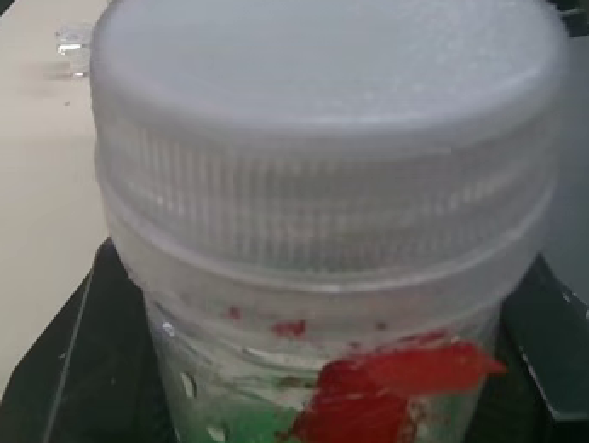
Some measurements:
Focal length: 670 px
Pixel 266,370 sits 57 mm from the camera.
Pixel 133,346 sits 62 mm from the camera.
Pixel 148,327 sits 63 mm from the camera.
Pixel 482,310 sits 61 mm from the camera.
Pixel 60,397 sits 58 mm from the camera.
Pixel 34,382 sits 60 mm from the camera.
